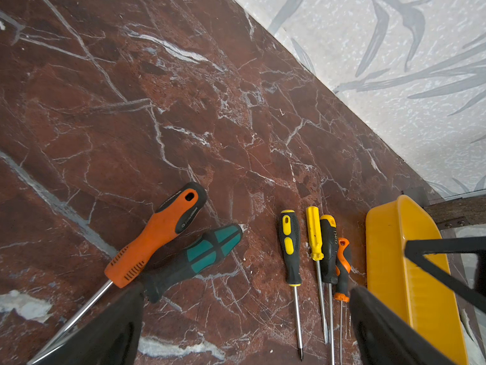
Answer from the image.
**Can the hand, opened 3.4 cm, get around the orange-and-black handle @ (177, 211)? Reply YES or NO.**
YES

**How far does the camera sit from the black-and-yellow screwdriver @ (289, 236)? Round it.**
26 cm, roughly.

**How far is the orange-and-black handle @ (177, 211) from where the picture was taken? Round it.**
The orange-and-black handle @ (177, 211) sits about 19 cm away.

